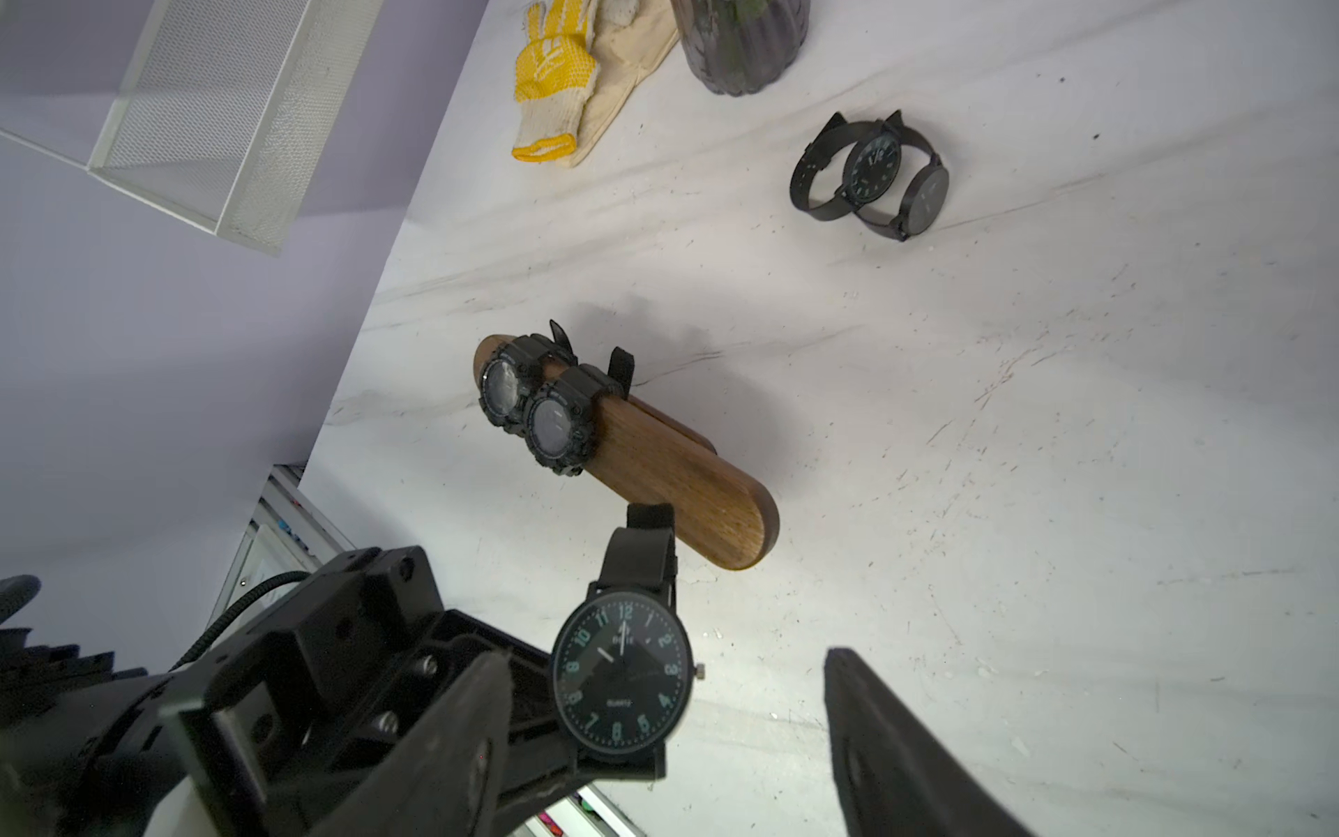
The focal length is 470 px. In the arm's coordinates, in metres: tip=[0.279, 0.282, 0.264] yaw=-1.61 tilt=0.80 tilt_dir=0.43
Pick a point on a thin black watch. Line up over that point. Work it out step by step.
Thin black watch: pixel (623, 682)
Going straight down, the gripper lands at: (819, 574)
Gap right in the picture ≈ -0.027 m
Gap up in the picture ≈ -0.012 m
Picture right, in the arm's axes = (cos(yaw), sin(yaw)) = (cos(-1.61), sin(-1.61)) = (-0.039, -0.999)
Picture up, in the arm's axes = (-sin(yaw), cos(yaw)) = (0.999, -0.039)
Move = gap right × picture right + gap up × picture up = -0.027 × (-0.039, -0.999) + (-0.012) × (0.999, -0.039) = (-0.011, 0.027) m
New position = tip + move = (0.279, 0.282) + (-0.011, 0.027) = (0.268, 0.309) m
Length of the move = √((-0.011)² + 0.027²) = 0.029 m
Lined up before the move (within 0.02 m)? 0.029 ≥ 0.02, so no
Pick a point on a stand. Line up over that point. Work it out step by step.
Stand: pixel (674, 478)
Going straight down, the gripper lands at: (819, 574)
Gap right in the picture ≈ -0.067 m
Gap up in the picture ≈ 0.053 m
Picture right, in the arm's axes = (cos(yaw), sin(yaw)) = (cos(-1.61), sin(-1.61)) = (-0.039, -0.999)
Picture up, in the arm's axes = (-sin(yaw), cos(yaw)) = (0.999, -0.039)
Move = gap right × picture right + gap up × picture up = -0.067 × (-0.039, -0.999) + 0.053 × (0.999, -0.039) = (0.056, 0.065) m
New position = tip + move = (0.279, 0.282) + (0.056, 0.065) = (0.335, 0.347) m
Length of the move = √(0.056² + 0.065²) = 0.086 m
Lined up before the move (within 0.02 m)? 0.086 ≥ 0.02, so no
